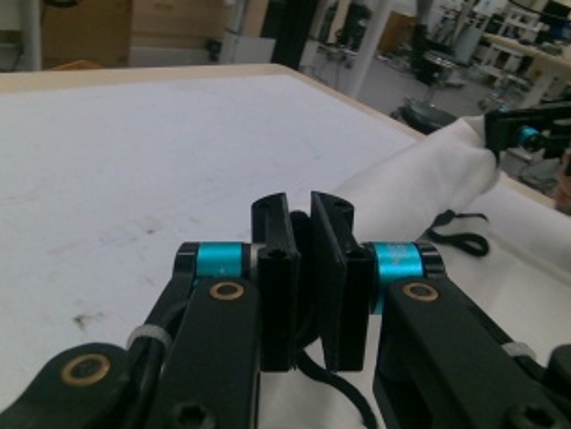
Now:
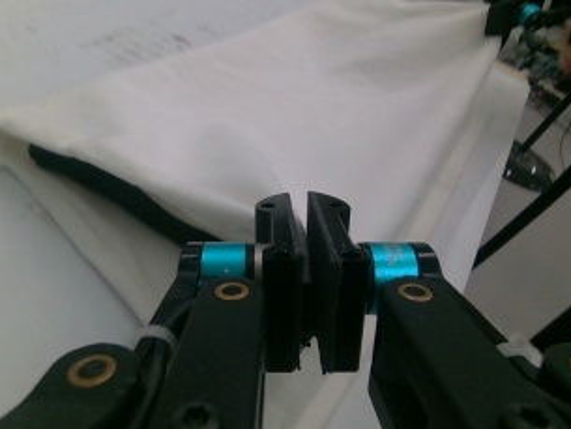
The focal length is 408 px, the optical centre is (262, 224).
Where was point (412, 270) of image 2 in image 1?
on the gripper
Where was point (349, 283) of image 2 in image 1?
on the gripper
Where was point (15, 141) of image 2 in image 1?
hidden
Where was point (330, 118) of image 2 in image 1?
hidden
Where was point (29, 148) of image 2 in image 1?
hidden
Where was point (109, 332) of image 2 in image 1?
out of view
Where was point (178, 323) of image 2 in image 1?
on the gripper
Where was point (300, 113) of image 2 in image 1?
hidden
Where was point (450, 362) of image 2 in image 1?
on the gripper
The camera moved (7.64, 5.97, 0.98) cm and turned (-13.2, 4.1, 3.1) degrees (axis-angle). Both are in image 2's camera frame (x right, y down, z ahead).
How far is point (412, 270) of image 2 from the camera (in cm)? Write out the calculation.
Same point in image 1: it moves with the camera, so can't triangulate
Depth ~ 8.5 cm
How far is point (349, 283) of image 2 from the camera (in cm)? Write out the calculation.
Same point in image 1: it moves with the camera, so can't triangulate
Depth ~ 8.2 cm
